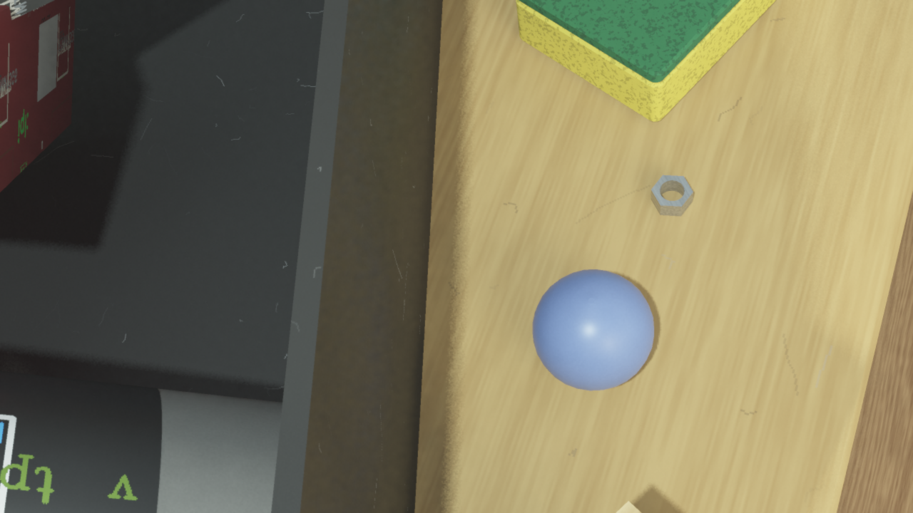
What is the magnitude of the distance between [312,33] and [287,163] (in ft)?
0.202

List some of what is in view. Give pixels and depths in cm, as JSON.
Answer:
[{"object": "ball", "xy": [593, 330], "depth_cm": 48.6}]

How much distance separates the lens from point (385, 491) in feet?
1.443

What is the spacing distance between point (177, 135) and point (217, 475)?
0.707ft

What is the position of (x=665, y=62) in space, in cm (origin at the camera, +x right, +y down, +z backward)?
(7.4, -6.9, -54.5)

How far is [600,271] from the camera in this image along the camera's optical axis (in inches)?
19.74

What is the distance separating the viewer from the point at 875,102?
0.565 metres

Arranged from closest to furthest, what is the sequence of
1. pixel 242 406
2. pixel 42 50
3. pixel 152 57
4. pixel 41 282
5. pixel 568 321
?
pixel 242 406
pixel 568 321
pixel 42 50
pixel 41 282
pixel 152 57

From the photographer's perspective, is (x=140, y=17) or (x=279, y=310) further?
(x=140, y=17)

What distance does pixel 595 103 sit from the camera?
577 mm

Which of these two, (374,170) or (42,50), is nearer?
(374,170)

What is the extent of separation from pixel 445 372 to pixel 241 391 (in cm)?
7.0

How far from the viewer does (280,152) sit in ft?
1.890

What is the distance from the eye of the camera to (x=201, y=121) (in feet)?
1.926

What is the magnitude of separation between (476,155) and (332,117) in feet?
0.656

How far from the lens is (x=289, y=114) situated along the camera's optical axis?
0.585 meters

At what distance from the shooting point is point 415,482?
1.654 feet

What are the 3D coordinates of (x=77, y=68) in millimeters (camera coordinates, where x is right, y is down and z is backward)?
(-149, -74, -606)
